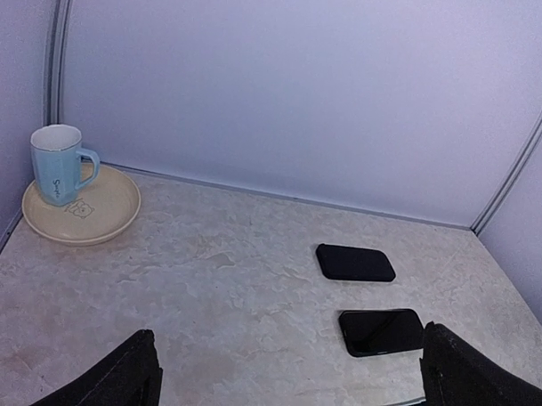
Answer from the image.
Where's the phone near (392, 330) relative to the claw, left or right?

right

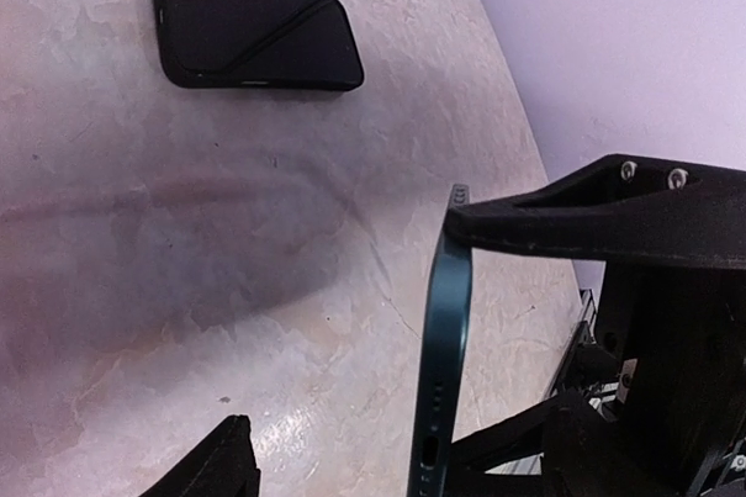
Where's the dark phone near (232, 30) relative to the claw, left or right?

left

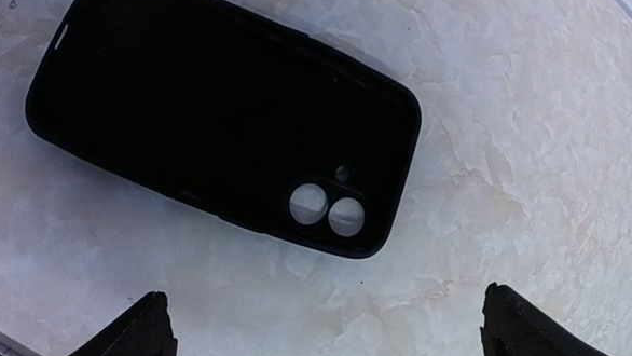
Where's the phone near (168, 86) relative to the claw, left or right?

left

